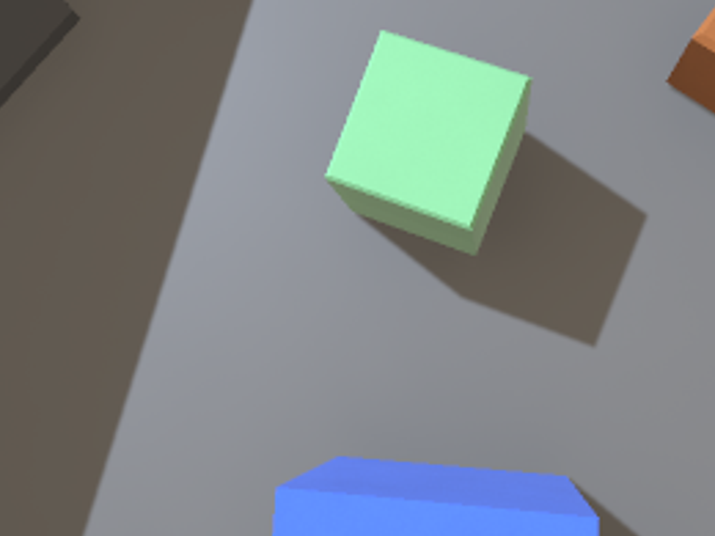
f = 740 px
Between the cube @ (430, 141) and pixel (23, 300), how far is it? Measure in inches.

Close to 4.9 inches.

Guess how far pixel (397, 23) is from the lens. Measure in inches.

Roughly 7.9 inches from the viewpoint.

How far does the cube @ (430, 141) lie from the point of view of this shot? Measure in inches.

Roughly 6.3 inches from the viewpoint.

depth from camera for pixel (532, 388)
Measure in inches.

Roughly 7.1 inches from the viewpoint.

